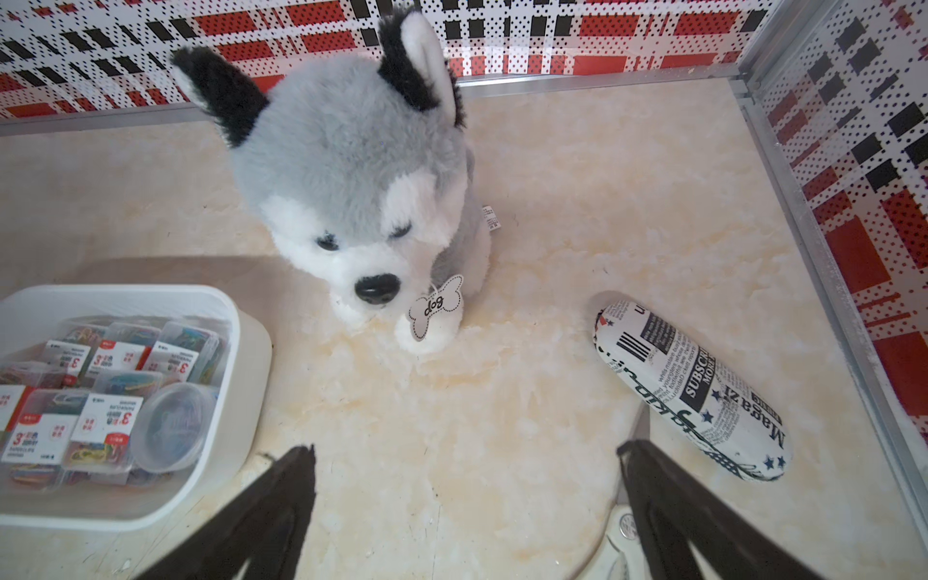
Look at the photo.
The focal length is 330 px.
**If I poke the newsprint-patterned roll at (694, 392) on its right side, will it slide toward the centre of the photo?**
Yes

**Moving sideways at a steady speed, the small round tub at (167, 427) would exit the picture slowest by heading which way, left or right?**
Right

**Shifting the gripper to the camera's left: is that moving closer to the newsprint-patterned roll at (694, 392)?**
No

